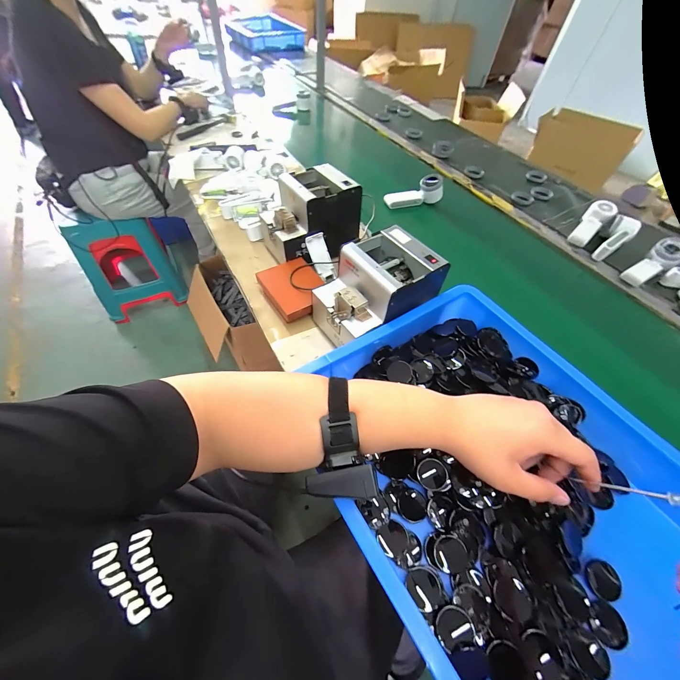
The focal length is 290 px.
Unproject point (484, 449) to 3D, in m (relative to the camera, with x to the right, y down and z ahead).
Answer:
(0.135, 0.103, 0.274)

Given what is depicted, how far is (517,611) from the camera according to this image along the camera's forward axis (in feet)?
1.006

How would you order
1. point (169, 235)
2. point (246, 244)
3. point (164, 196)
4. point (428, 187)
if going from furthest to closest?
1. point (169, 235)
2. point (164, 196)
3. point (428, 187)
4. point (246, 244)

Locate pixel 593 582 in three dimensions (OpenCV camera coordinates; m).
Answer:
(0.290, 0.278, 0.335)

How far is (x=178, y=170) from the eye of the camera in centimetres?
87.4

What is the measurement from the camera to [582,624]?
312 mm

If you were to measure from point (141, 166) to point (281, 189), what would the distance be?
848mm

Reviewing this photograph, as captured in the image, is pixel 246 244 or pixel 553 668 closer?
pixel 553 668

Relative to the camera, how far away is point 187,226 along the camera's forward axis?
4.679 ft

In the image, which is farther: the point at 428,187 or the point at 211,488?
the point at 428,187

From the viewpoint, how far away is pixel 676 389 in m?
0.653

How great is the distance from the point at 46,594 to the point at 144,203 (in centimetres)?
135.4

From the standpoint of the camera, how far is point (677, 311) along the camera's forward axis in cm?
63.2

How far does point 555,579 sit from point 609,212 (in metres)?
0.883

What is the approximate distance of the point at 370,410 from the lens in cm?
28.9

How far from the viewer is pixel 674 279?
2.170 feet

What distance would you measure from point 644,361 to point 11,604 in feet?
3.371

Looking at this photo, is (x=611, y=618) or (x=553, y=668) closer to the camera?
(x=553, y=668)

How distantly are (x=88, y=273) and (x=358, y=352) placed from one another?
1339 mm

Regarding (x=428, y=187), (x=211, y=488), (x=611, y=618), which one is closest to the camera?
(x=611, y=618)

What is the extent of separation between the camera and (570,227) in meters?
0.791

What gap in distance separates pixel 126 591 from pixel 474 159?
1515mm

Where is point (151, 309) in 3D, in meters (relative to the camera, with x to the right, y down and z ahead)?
(-0.944, -0.152, 1.466)
